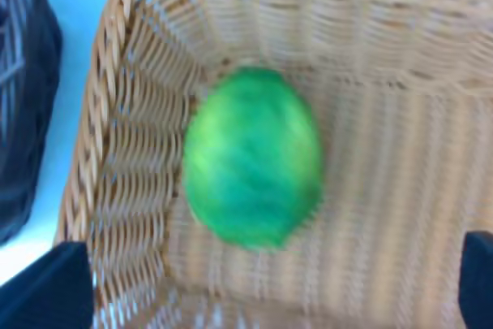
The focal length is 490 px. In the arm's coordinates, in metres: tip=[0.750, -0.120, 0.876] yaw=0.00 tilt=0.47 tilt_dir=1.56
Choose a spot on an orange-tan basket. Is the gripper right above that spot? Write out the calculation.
Orange-tan basket: at (402, 62)
Spot straight below the gripper: (268, 227)
Error right in the image ≈ 0.067 m
Error up in the image ≈ 0.076 m
Image right, in the arm's axes = (cos(yaw), sin(yaw)) = (cos(0.00), sin(0.00)) = (1.000, 0.000)
Image up, in the arm's axes = (-sin(yaw), cos(yaw)) = (0.000, 1.000)
Move = error right × image right + error up × image up = 0.067 × (1.000, 0.000) + 0.076 × (0.000, 1.000) = (0.067, 0.076) m
Goal = tip + move = (0.750, -0.120) + (0.067, 0.076) = (0.817, -0.044) m
Distance to move = √(0.067² + 0.076²) = 0.101 m
Lined up (within 0.02 m)? 0.101 ≥ 0.02, so no
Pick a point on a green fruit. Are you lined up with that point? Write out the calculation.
Green fruit: at (253, 158)
Spot straight below the gripper: (268, 227)
Error right in the image ≈ -0.006 m
Error up in the image ≈ 0.028 m
Image right, in the arm's axes = (cos(yaw), sin(yaw)) = (cos(0.00), sin(0.00)) = (1.000, 0.000)
Image up, in the arm's axes = (-sin(yaw), cos(yaw)) = (0.000, 1.000)
Move = error right × image right + error up × image up = -0.006 × (1.000, 0.000) + 0.028 × (0.000, 1.000) = (-0.006, 0.028) m
Goal = tip + move = (0.750, -0.120) + (-0.006, 0.028) = (0.744, -0.092) m
Distance to move = √((-0.006)² + 0.028²) = 0.029 m
Lined up (within 0.02 m)? 0.029 ≥ 0.02, so no
